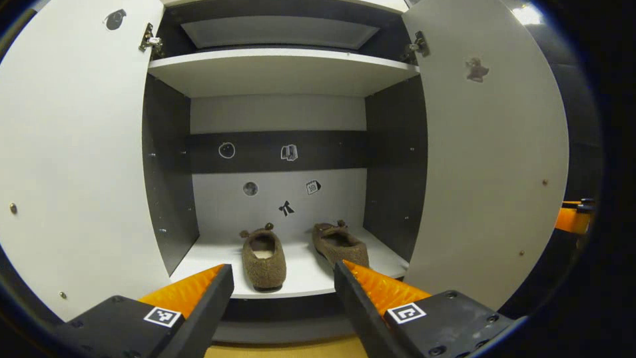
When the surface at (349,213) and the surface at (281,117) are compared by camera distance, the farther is the surface at (349,213).
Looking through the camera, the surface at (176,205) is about 0.39 metres away.
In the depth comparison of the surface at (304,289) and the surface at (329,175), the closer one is the surface at (304,289).
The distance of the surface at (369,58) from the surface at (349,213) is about 0.48 metres.
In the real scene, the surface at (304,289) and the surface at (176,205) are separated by 0.33 metres, point to point.
